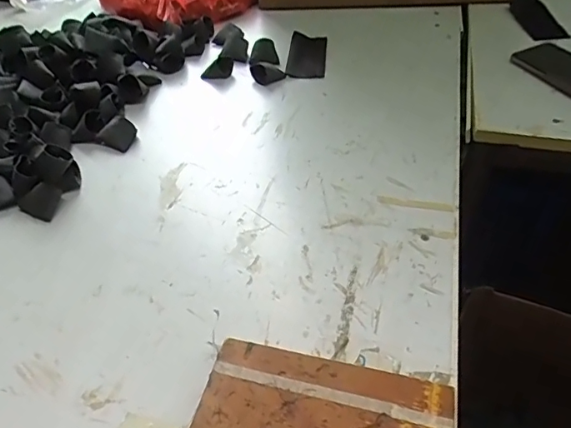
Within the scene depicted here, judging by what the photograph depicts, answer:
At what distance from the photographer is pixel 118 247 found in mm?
493

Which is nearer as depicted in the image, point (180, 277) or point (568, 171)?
point (180, 277)

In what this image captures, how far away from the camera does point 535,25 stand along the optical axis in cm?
76.1

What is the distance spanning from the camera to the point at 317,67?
0.721 metres

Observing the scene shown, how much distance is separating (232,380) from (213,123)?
368mm

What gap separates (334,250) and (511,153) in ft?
0.935

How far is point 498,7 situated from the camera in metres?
0.792

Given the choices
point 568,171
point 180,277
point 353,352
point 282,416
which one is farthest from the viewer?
point 568,171

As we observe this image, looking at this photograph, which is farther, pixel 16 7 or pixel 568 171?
pixel 16 7

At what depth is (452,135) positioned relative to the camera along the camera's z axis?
23.69 inches

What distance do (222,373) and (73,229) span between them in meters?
0.239

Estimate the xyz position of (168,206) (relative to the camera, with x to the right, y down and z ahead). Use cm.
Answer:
(-12.3, -0.8, 53.2)

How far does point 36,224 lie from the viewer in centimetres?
52.1

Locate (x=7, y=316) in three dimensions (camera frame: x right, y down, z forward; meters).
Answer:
(-0.244, 0.090, 0.442)

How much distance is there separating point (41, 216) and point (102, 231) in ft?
0.237

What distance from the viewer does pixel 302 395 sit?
14.45 inches

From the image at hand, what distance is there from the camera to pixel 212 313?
436mm

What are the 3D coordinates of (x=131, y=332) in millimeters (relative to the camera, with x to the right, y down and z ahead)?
(-130, 100, 425)

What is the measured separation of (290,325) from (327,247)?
0.095 meters

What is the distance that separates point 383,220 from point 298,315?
0.460 feet

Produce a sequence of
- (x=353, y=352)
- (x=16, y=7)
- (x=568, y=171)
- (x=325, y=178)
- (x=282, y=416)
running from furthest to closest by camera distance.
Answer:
(x=16, y=7) > (x=568, y=171) > (x=325, y=178) > (x=353, y=352) > (x=282, y=416)

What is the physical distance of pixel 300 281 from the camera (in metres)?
0.457

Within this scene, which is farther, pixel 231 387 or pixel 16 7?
pixel 16 7
